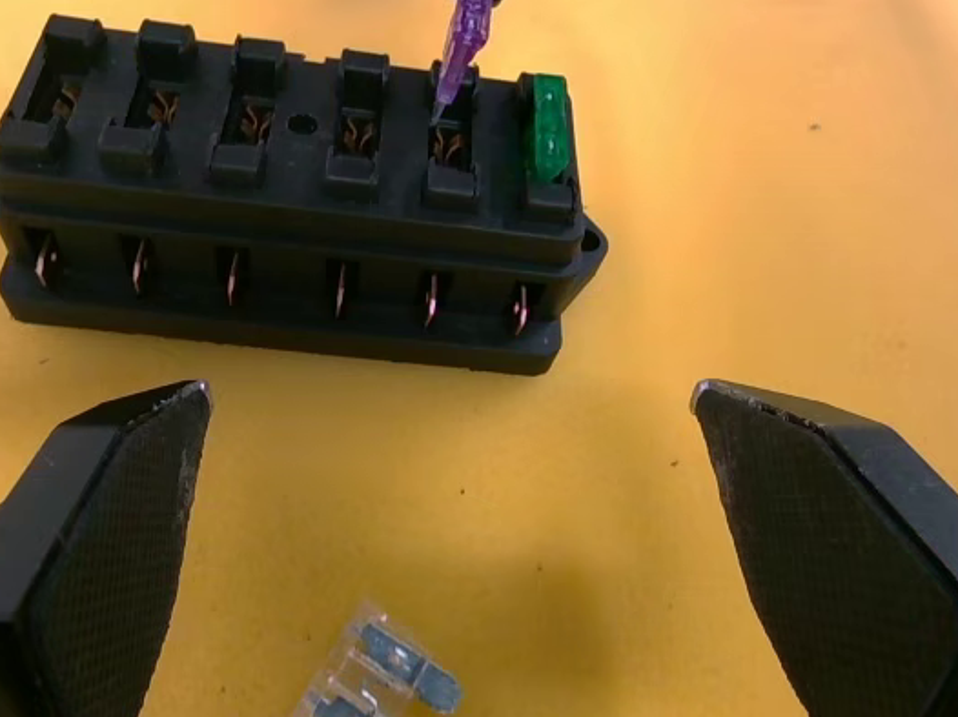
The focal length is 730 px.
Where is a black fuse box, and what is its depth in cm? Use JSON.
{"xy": [295, 202], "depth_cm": 11.3}
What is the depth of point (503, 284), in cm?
12.2
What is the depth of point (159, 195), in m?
0.111
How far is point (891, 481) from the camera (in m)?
0.067
